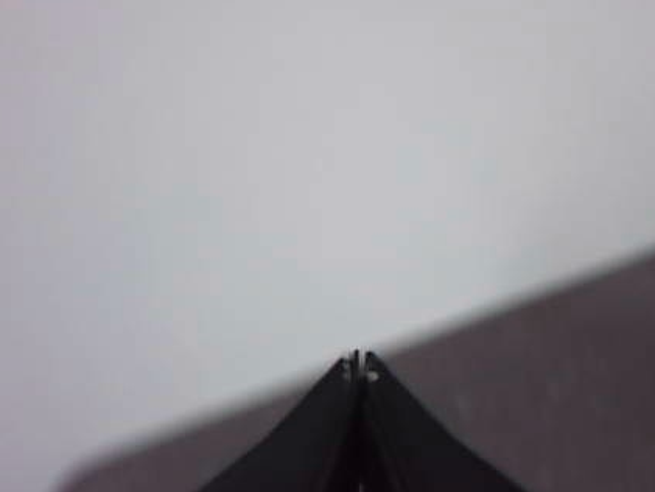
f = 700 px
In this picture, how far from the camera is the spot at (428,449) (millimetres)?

around 94 mm

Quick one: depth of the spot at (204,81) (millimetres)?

around 777 mm

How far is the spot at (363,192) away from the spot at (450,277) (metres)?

around 0.148 m

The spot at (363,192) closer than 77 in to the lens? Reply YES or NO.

YES

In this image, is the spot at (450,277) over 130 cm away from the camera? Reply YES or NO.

NO

